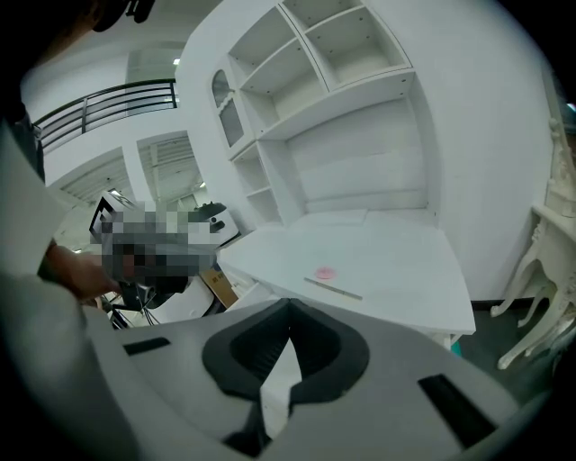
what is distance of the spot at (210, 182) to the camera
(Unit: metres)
About 1.67 m from the camera.
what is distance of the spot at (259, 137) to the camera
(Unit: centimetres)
About 59 cm from the camera.
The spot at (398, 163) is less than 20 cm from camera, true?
no
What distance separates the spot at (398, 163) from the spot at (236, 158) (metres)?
~0.89 m
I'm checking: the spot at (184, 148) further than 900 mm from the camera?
yes
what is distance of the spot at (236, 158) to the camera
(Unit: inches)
It's 30 in away.
